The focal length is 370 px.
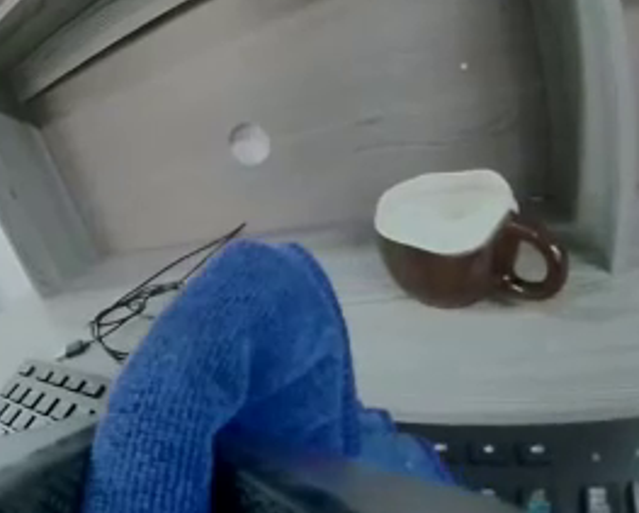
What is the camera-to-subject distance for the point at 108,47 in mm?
344

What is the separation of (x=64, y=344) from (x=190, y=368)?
0.32 metres

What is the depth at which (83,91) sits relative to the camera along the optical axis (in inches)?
15.03

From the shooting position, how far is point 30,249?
0.39 meters

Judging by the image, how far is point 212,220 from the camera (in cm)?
46.1

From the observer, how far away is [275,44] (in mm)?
344

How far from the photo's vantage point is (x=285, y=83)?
365 millimetres

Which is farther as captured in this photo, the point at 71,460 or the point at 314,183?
the point at 314,183

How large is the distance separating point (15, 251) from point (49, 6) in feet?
1.06

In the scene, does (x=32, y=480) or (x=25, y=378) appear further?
(x=25, y=378)

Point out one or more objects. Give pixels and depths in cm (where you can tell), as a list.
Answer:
- cloth [224,368]: 8.9 cm
- keyboard [611,506]

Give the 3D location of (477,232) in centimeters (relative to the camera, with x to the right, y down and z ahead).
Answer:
(9.8, -1.4, 24.0)

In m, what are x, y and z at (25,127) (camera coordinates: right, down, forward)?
(-0.409, -0.194, 0.390)

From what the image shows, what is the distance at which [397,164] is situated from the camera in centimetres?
39.2

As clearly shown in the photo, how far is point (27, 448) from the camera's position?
60mm

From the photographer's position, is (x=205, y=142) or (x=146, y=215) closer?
(x=205, y=142)

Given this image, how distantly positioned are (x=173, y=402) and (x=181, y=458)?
0.042ft

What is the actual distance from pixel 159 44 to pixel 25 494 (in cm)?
43.4
